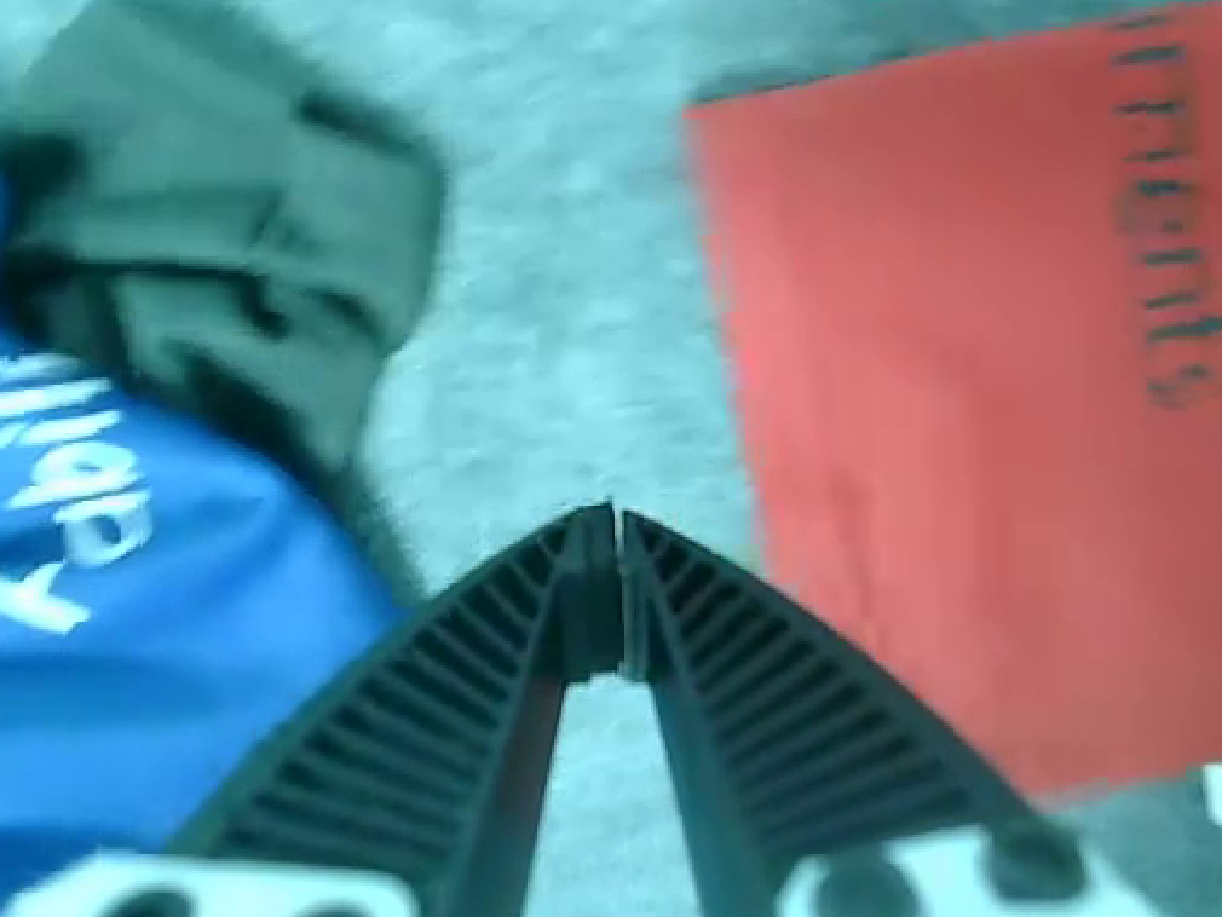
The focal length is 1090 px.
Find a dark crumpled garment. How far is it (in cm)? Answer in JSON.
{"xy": [226, 233], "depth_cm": 20.3}
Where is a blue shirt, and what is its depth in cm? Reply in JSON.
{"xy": [78, 596], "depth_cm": 19.4}
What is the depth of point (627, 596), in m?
0.12
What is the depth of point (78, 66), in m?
0.20
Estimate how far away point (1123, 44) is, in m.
0.20
